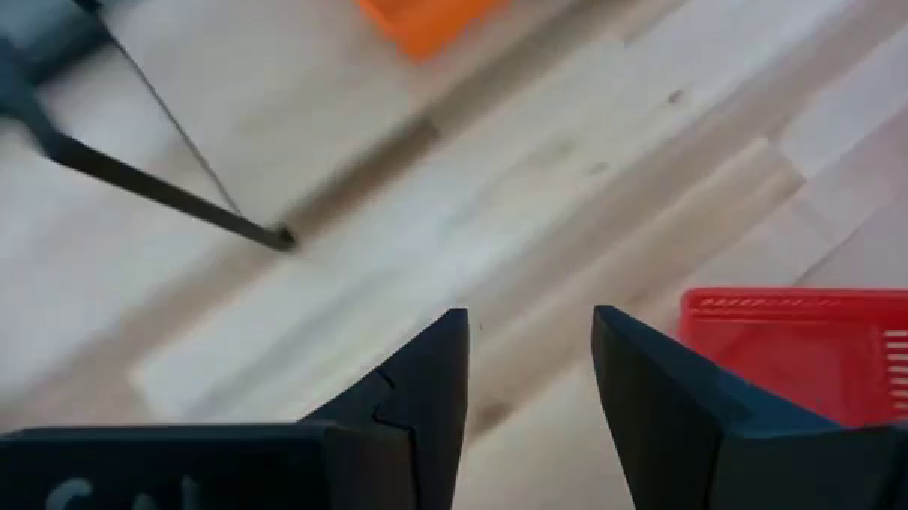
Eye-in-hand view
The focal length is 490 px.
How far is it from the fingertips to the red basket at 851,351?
My estimate: 29.8 cm.
